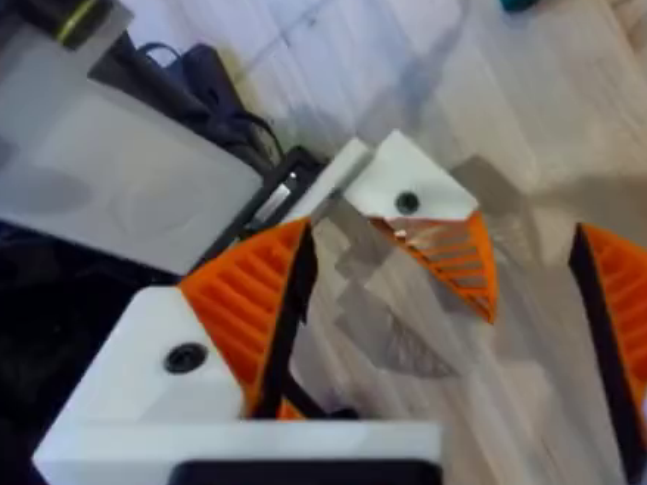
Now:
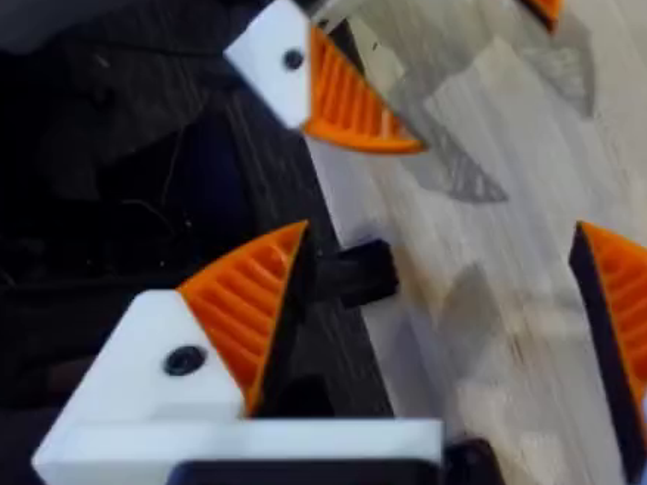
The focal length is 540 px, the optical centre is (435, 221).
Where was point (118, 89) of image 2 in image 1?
hidden
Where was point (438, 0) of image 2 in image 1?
hidden
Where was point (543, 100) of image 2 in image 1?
hidden
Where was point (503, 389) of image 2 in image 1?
out of view
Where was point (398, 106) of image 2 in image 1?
[348, 279]
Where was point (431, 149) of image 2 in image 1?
[385, 320]
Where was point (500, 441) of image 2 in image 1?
out of view
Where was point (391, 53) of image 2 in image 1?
[333, 226]
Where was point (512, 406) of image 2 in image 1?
out of view
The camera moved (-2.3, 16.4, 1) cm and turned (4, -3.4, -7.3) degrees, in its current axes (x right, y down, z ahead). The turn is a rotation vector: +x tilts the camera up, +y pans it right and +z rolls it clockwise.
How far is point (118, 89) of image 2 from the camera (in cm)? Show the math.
Same point in image 1: hidden, so can't triangulate
Depth ≈ 151.9 cm
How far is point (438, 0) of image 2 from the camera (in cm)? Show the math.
Same point in image 1: hidden, so can't triangulate
Depth ≈ 43.2 cm
